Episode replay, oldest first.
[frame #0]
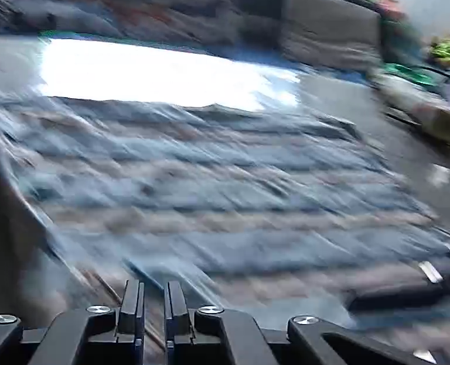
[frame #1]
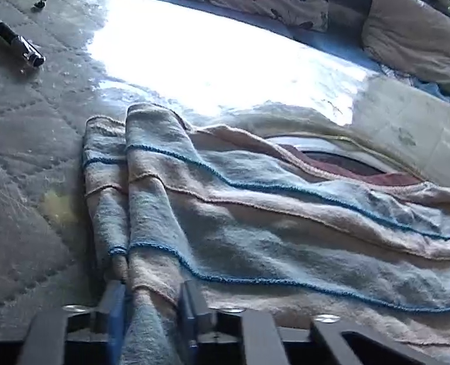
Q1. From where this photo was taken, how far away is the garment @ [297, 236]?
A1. 22.2 cm

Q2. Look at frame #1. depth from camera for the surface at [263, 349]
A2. 8.6 cm

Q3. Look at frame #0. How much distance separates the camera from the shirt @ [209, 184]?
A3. 36.3 cm

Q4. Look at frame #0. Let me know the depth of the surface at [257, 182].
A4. 38.6 cm

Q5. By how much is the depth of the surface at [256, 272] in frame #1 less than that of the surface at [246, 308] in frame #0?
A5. 6.4 cm

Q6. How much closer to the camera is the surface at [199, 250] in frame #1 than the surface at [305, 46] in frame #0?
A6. 186.9 cm

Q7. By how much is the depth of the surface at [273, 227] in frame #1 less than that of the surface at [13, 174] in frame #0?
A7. 6.5 cm

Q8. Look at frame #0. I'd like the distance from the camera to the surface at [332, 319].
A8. 27.0 cm

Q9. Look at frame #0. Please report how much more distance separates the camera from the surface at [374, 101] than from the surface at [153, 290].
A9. 46.2 cm

